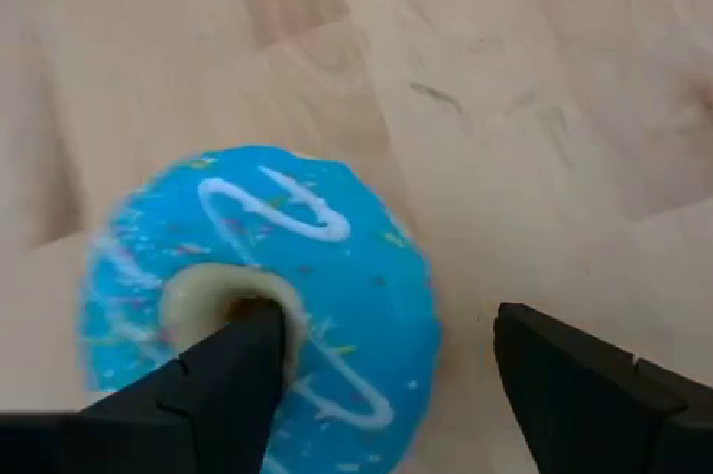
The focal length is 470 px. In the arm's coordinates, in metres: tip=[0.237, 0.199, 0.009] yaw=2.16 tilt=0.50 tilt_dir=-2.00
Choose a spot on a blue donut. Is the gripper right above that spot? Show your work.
Blue donut: pixel (362, 301)
Where the gripper would land: (388, 316)
Offset right in the image ≈ -0.002 m
Offset up in the image ≈ 0.004 m
Image right, in the arm's axes = (cos(yaw), sin(yaw)) = (cos(2.16), sin(2.16)) = (-0.556, 0.831)
Image up, in the arm's axes = (-sin(yaw), cos(yaw)) = (-0.831, -0.556)
Move = offset right × image right + offset up × image up = -0.002 × (-0.556, 0.831) + 0.004 × (-0.831, -0.556) = (-0.002, -0.004) m
New position = tip + move = (0.237, 0.199) + (-0.002, -0.004) = (0.235, 0.195) m
Length of the move = √((-0.002)² + (-0.004)²) = 0.004 m
Lined up (within 0.02 m)? 0.004 < 0.02, so yes
